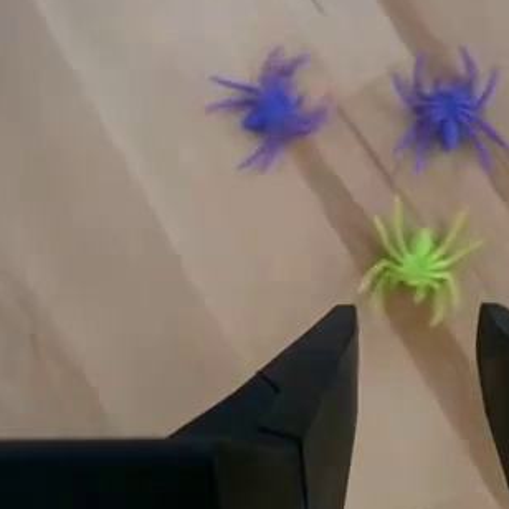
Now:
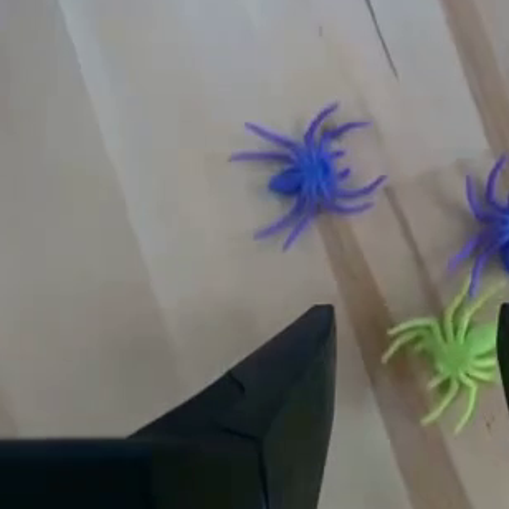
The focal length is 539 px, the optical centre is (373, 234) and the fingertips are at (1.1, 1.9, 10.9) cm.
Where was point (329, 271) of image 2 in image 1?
[304, 183]
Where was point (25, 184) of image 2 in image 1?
[48, 170]
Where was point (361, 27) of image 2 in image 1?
out of view
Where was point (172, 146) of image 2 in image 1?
[158, 111]
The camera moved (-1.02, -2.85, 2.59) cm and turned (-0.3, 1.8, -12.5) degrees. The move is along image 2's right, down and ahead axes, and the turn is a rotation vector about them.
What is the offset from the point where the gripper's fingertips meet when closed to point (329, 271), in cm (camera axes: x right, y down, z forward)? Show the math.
Match in image 1: (304, 183)
Lens distortion: small
Corrected for the turn = (304, 183) rotated by (0.3, -1.8, 12.5) degrees = (300, 164)
Parallax in y = 164 - 271 = -107 px
Pixels from centre = 164 - 234 = -70 px
Depth = (focal length · move down - pixels from centre · move ahead) / parallax = (539 · (-2.85) - (-70) · 2.59) / (-107) = (-1536.15 - (-181.3)) / (-107) = -1354.85 / (-107) = 12.7 cm
Right of the camera = (x - centre x) · depth / focal length = (329 - 373) · 12.7 / 539 = -1.0 cm
Down from the camera = (y - centre y) · depth / focal length = (271 - 234) · 12.7 / 539 = 0.9 cm
Offset = (right, down, depth) - fingertips = (-1.0, 0.9, 12.7) - (1.1, 1.9, 10.9) = (-2.1, -1.0, 1.8) cm
Is that point where the fingertips would close? no
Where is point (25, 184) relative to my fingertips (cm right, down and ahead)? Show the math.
Match in image 1: (48, 170)
Lens distortion: small
Corrected for the turn = (48, 170) rotated by (0.3, -1.8, 12.5) degrees = (47, 94)
Parallax in y = 94 - 184 = -90 px
Pixels from centre = 94 - 234 = -140 px
Depth = (focal length · move down - pixels from centre · move ahead) / parallax = (539 · (-2.85) - (-140) · 2.59) / (-90) = (-1536.15 - (-362.6)) / (-90) = -1173.55 / (-90) = 13.0 cm
Right of the camera = (x - centre x) · depth / focal length = (25 - 373) · 13.0 / 539 = -8.4 cm
Down from the camera = (y - centre y) · depth / focal length = (184 - 234) · 13.0 / 539 = -1.2 cm
Offset = (right, down, depth) - fingertips = (-8.4, -1.2, 13.0) - (1.1, 1.9, 10.9) = (-9.5, -3.1, 2.1) cm
Is that point where the fingertips would close? no
